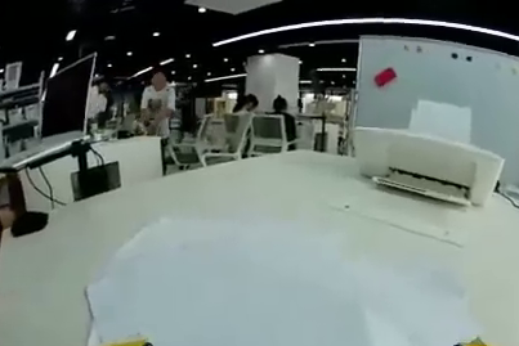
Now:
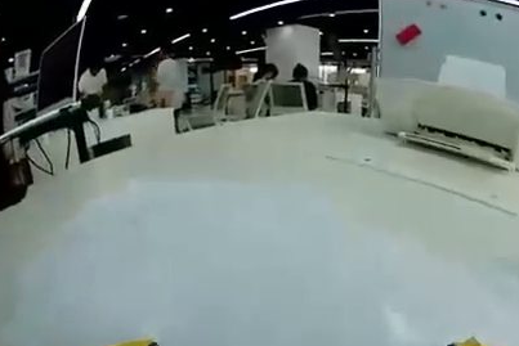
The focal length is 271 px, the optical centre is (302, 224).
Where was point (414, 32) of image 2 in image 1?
[390, 75]
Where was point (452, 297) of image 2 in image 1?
[405, 304]
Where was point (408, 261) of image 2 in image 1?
[377, 283]
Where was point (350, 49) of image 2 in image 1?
[328, 78]
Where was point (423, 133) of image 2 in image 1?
[393, 176]
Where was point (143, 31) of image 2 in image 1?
[129, 53]
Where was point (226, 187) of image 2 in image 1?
[242, 230]
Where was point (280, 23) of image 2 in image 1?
[261, 52]
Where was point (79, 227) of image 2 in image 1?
[127, 259]
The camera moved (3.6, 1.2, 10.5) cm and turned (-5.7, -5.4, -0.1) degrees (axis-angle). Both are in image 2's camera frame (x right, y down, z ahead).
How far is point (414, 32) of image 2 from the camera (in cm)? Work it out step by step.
Match in image 1: (390, 75)
Lens distortion: too large to triangulate
Depth by eye ≈ 85.8 cm
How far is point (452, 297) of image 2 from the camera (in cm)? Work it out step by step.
Match in image 1: (405, 304)
Lens distortion: too large to triangulate
Depth by eye ≈ 14.6 cm
